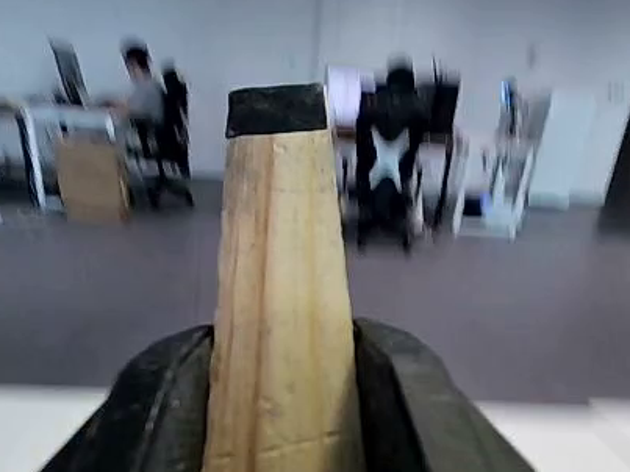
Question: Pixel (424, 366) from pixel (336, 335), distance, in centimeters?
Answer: 1.6 cm

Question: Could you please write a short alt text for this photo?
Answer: A gripper holds an upright wooden piece with a dark end in front of a blurry office.

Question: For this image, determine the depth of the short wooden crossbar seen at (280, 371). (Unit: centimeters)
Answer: 7.8 cm

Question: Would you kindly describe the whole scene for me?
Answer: In the foreground, dark gripper fingers hold a pale wooden piece upright. Behind it is a blurry office with desks, screens and office chairs against a light wall. A person is sitting at a desk on the left.

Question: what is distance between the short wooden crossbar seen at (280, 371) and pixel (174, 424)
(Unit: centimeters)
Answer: 1.9 cm

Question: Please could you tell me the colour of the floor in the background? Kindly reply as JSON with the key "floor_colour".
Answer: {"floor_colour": "grey"}

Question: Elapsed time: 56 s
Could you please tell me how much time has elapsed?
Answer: The elapsed time is 56 seconds.

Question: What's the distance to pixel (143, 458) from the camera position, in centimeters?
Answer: 5.8 cm

